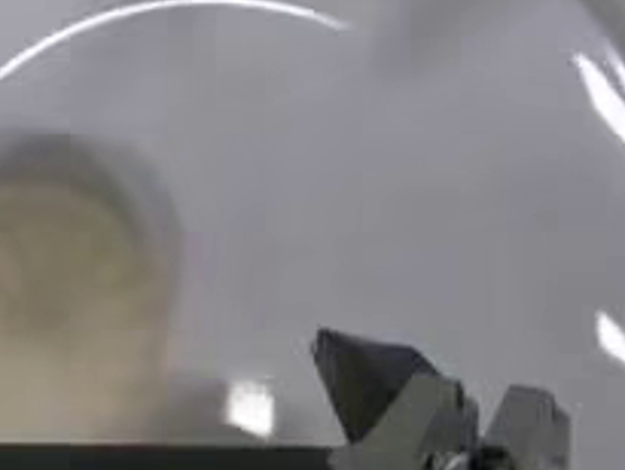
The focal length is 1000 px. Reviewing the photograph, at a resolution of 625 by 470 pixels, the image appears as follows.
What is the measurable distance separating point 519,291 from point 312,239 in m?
0.072

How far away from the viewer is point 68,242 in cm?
29.8

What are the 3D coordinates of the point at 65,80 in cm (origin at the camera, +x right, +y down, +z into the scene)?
(-7.9, -4.9, 31.0)

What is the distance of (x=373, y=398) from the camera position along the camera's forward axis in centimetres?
21.0

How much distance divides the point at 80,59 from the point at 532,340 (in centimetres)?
17.7

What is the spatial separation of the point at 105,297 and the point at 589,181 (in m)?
0.163

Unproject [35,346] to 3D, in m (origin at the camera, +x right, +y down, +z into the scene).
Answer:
(-0.081, 0.033, 0.288)

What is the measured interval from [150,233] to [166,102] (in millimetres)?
43

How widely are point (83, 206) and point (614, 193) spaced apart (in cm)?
17.2

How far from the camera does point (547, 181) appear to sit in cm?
35.3

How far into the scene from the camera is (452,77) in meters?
0.342

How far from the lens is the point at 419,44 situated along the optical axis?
0.337 m

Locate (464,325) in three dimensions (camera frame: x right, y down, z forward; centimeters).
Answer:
(4.8, 2.9, 35.9)

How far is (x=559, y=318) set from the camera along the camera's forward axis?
1.191ft

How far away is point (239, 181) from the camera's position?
1.092ft

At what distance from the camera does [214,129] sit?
328mm

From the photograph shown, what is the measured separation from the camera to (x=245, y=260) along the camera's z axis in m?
0.337

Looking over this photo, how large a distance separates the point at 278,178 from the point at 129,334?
2.89 inches
